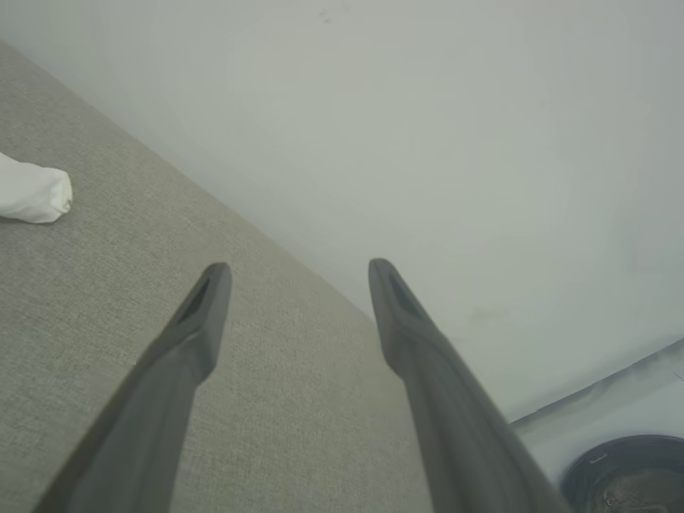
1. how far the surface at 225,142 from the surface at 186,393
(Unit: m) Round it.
0.56 m
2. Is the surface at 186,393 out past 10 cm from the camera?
No
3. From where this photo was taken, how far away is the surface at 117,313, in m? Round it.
0.22 m
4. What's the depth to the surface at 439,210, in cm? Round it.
70 cm
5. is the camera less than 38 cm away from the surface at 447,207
No
